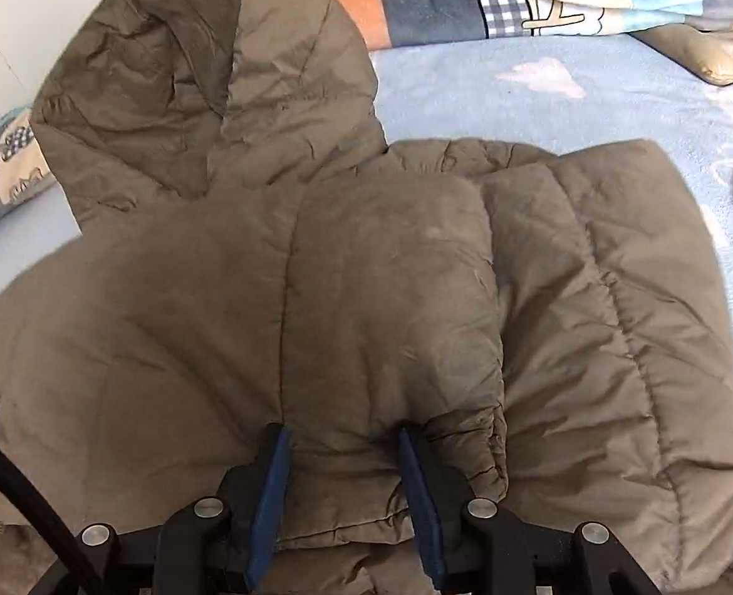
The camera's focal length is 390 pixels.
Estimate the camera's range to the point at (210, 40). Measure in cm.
Around 25.4 cm
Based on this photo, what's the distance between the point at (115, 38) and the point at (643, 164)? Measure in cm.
Around 40.1 cm
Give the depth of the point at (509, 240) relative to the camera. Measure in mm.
Around 140 mm
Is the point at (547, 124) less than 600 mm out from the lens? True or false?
True
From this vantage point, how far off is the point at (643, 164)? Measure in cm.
Around 14.1 cm
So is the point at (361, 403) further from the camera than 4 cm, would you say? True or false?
True
